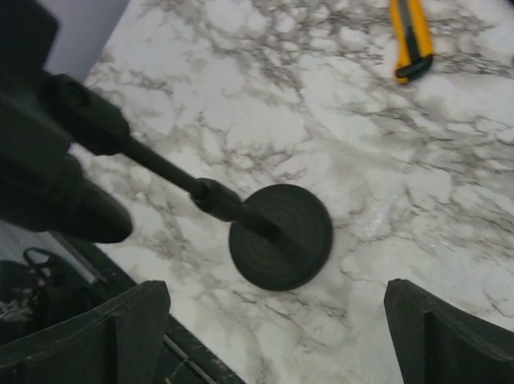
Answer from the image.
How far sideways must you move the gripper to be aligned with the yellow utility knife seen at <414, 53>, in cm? right: 12.5 cm
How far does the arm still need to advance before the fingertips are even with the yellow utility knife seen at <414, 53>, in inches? about 11.3 in
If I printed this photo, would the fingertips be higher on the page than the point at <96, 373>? yes
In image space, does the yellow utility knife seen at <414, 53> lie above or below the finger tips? above
